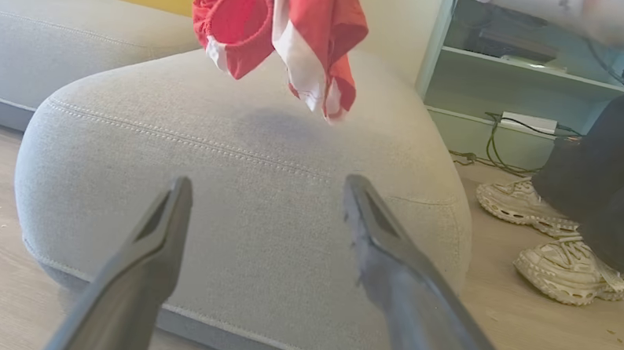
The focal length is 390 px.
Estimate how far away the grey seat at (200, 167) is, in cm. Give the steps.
Real span ≈ 53.2 cm
Opposite edges: (39, 109), (467, 265)
Apparent span = √((467 − 39)² + (265 − 109)²) = 456 px
Distance = focal length × real span ÷ apparent span = 390 × 53.2 ÷ 456 = 45.5 cm
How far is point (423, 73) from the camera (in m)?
1.638
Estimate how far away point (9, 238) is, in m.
0.693
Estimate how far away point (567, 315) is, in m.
0.798
